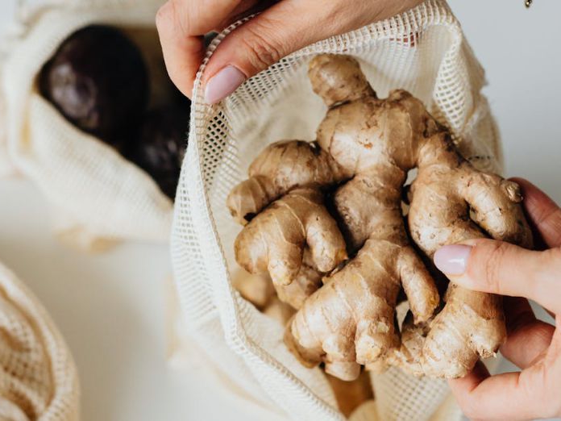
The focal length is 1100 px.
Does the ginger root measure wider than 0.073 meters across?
yes

